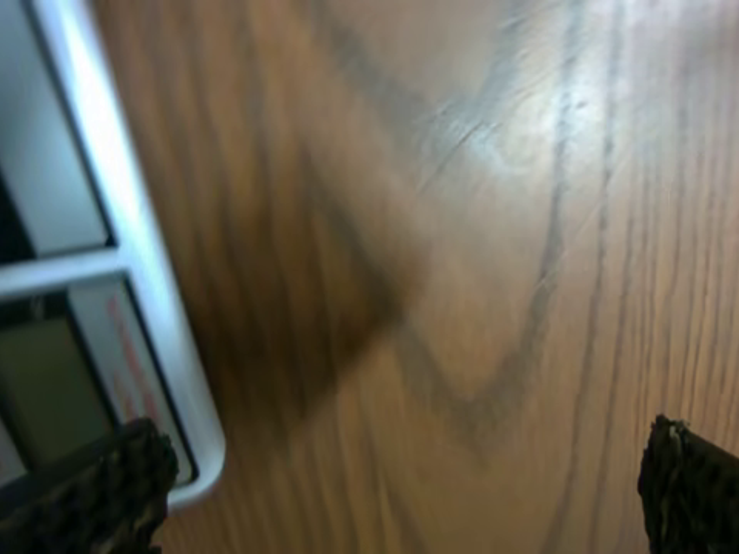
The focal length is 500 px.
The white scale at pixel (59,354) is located 93 millimeters from the end effector's fingertips.
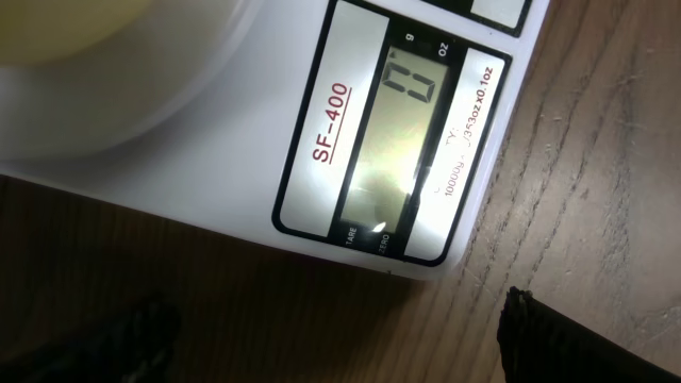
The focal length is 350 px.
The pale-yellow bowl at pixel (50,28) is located 97 millimeters from the end effector's fingertips.
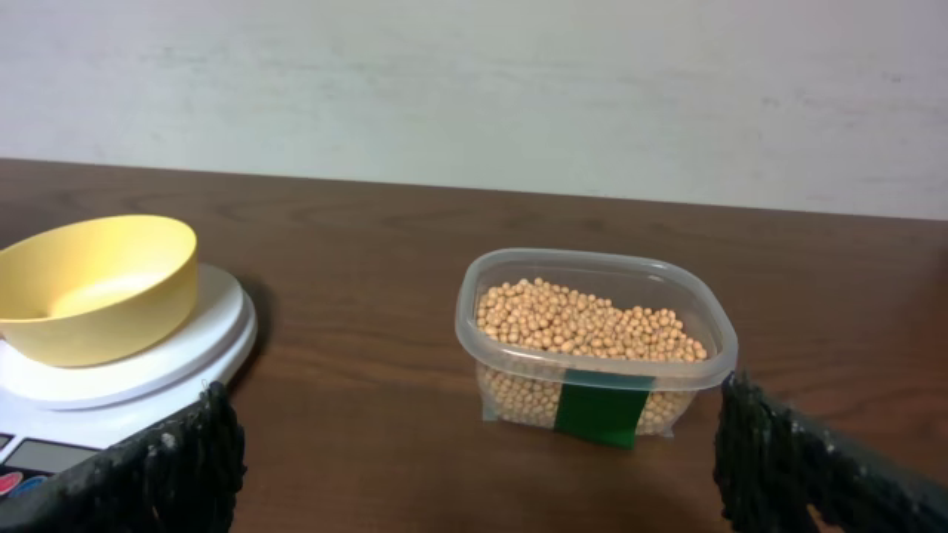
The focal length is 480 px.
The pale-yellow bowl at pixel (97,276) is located 349 millimeters from the end effector's fingertips.
